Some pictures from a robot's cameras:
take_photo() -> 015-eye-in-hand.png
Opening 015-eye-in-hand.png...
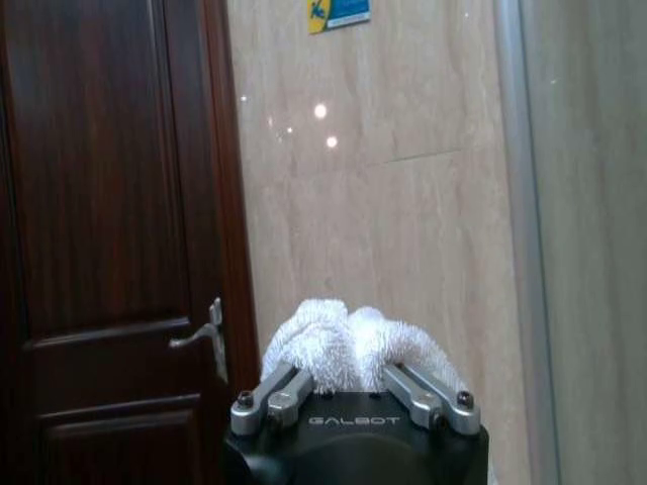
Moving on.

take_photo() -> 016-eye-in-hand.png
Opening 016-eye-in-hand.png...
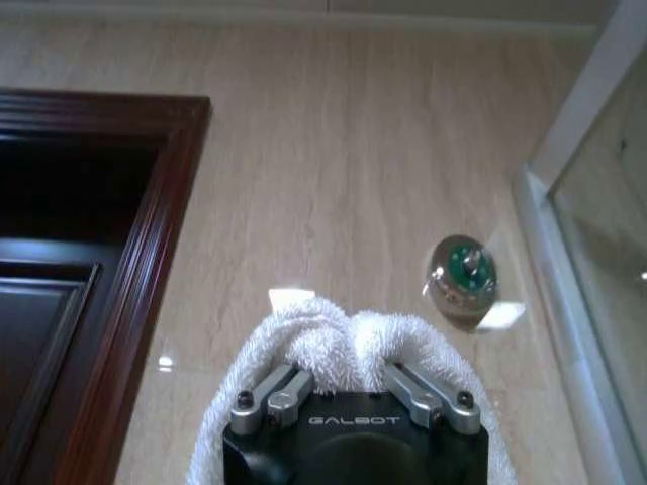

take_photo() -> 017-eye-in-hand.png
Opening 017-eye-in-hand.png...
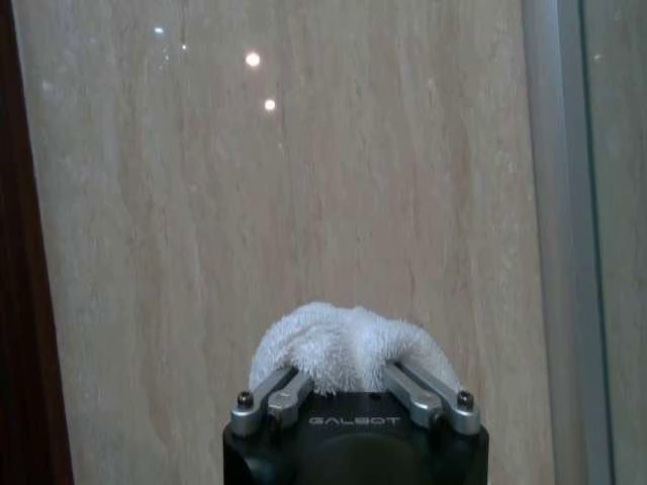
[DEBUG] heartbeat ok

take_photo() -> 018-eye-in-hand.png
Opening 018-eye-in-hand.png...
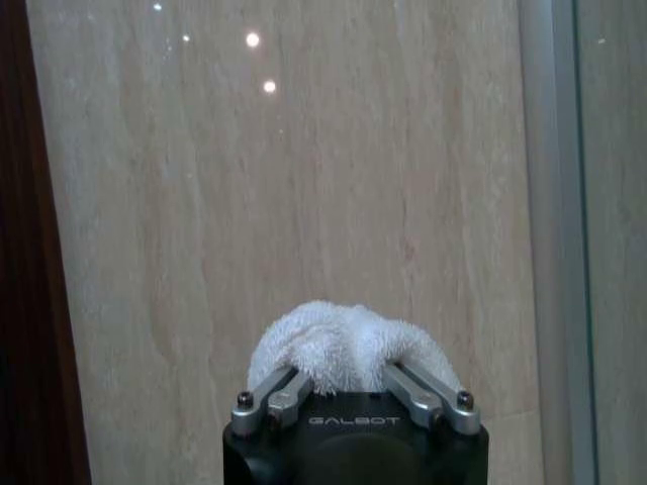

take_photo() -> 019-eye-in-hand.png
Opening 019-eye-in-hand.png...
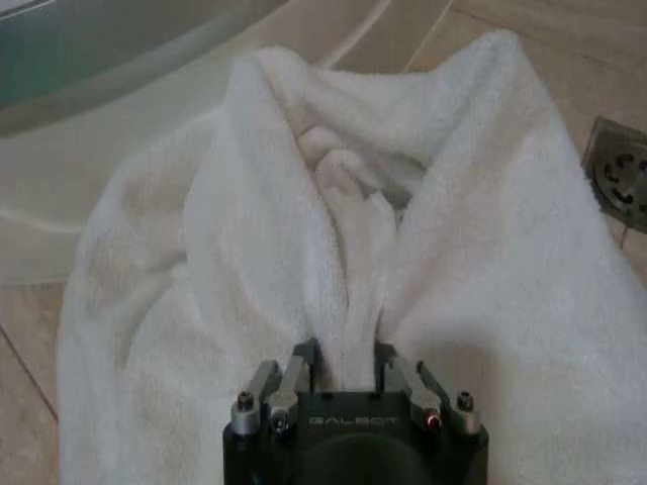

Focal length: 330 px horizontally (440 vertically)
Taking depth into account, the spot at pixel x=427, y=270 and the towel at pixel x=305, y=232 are 3.3 inches apart.
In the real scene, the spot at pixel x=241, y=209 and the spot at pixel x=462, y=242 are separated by 6.4 inches, point to point.
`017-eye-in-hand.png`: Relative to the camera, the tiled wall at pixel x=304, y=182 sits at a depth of 12.3 inches.
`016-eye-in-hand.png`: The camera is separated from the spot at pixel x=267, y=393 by 5.1 inches.
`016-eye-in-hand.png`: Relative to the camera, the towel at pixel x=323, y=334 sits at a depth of 6.0 inches.
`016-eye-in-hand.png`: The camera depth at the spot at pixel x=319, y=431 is 4.7 inches.
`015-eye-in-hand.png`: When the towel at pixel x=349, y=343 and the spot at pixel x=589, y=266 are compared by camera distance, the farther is the spot at pixel x=589, y=266.
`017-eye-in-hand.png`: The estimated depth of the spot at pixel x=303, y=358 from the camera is 5.7 inches.
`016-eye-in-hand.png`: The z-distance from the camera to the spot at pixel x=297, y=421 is 4.9 inches.
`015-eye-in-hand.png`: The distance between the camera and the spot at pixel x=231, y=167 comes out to 24.8 inches.
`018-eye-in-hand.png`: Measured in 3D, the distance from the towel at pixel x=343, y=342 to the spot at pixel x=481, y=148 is 10.4 inches.
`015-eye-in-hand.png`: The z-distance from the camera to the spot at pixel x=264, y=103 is 25.3 inches.
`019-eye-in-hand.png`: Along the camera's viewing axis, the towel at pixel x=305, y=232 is 8.7 inches out.
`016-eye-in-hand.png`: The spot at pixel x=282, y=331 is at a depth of 6.2 inches.
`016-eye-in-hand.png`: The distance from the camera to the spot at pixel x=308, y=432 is 4.7 inches.
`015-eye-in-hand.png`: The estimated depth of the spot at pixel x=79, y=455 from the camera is 31.3 inches.
